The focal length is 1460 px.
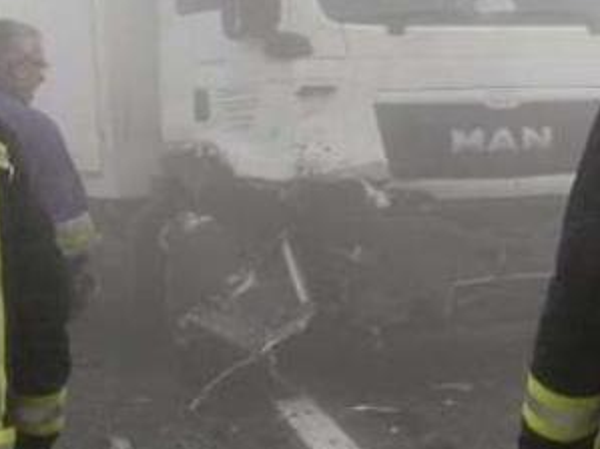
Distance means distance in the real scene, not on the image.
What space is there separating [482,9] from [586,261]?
495 centimetres

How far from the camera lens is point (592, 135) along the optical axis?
8.21 feet

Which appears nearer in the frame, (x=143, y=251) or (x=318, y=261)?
(x=318, y=261)

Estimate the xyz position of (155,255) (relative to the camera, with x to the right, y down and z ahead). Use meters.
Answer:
(-0.80, 0.17, 8.09)

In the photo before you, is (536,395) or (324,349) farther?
(324,349)

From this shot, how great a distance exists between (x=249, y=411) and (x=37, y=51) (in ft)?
6.88

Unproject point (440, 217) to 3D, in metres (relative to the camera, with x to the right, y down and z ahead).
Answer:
(0.65, -0.04, 6.92)

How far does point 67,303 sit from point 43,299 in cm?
6

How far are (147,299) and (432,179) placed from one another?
2118mm

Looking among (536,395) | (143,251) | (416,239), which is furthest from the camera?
(143,251)

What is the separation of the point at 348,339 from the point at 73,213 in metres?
2.10

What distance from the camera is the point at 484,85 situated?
23.3 feet

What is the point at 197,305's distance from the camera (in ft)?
23.3

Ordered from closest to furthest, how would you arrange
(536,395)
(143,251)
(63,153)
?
1. (536,395)
2. (63,153)
3. (143,251)

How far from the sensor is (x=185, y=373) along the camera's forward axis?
290 inches

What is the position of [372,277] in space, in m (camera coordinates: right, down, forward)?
(0.32, 0.24, 6.68)

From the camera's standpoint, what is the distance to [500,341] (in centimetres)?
729

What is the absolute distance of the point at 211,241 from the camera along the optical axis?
7.11 metres

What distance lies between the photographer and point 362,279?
669 cm

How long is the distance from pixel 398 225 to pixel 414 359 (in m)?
1.17

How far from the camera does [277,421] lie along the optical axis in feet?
21.6

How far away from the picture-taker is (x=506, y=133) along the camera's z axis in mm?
7174

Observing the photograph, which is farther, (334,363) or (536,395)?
(334,363)
